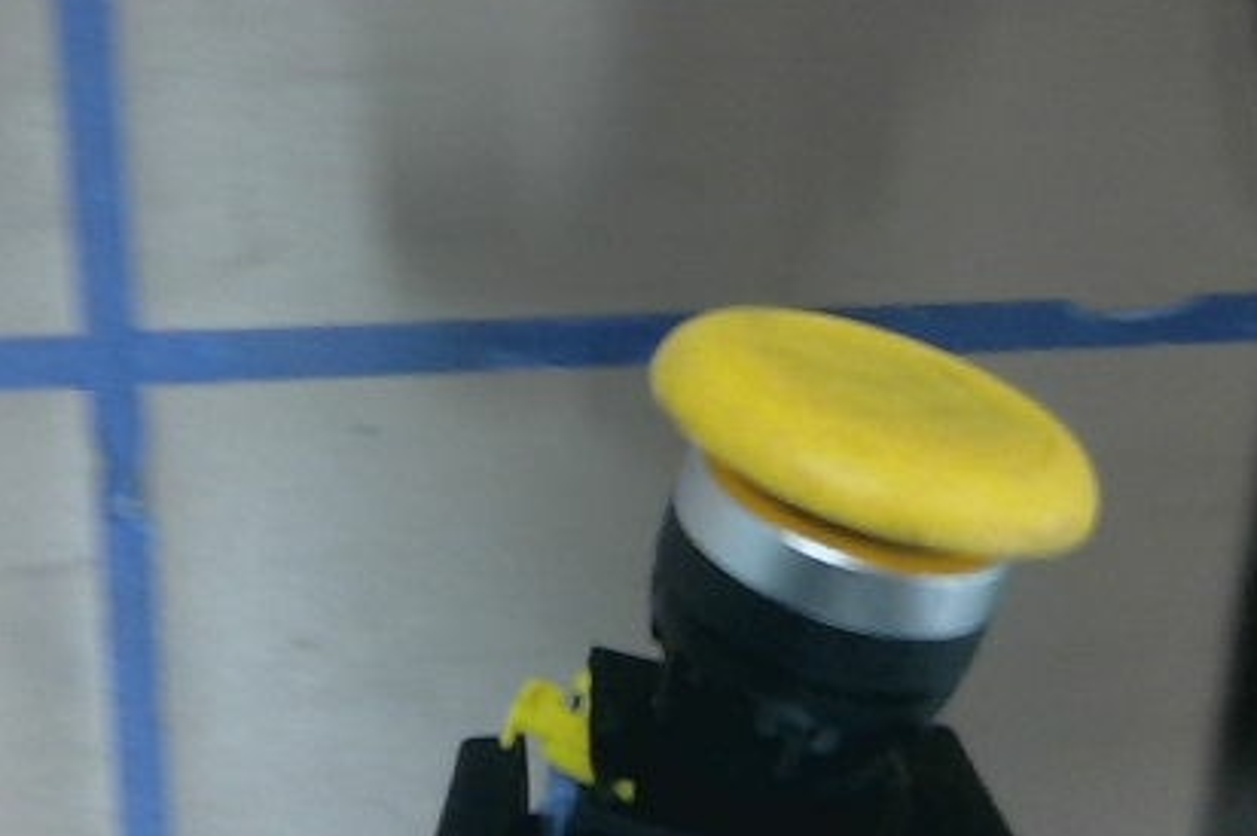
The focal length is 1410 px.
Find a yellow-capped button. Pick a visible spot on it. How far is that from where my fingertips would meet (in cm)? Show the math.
Where the fingertips would meet: at (700, 815), depth ≈ 16.0 cm
Yellow-capped button: at (883, 437), depth ≈ 13.2 cm
Ahead = object depth - fingertip depth = 13.2 - 16.0 = -2.8 cm
Right of the fingertips ≈ 1.5 cm
Down from the fingertips ≈ -4.5 cm
Distance = sqrt(ahead^2 + right^2 + down^2) = sqrt((-2.8)^2 + 1.5^2 + (-4.5)^2) = 5.5 cm
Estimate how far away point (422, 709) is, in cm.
27.6
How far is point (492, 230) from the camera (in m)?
0.253
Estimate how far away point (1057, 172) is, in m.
0.260
